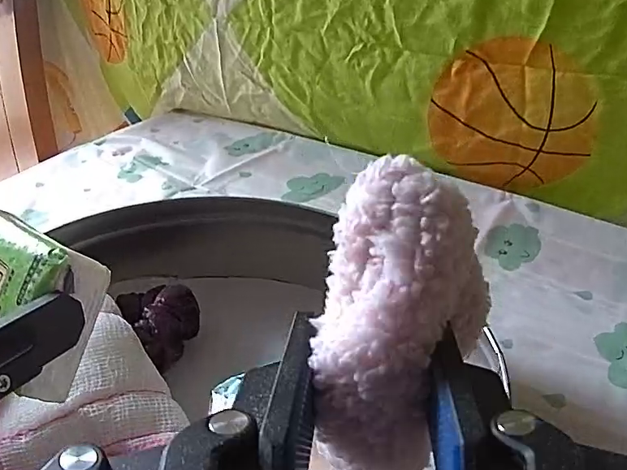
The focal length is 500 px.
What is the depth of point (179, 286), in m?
0.254
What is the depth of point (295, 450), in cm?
7.5
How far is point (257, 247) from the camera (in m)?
0.300
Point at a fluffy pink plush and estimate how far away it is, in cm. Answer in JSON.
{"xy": [403, 264], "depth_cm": 9.7}
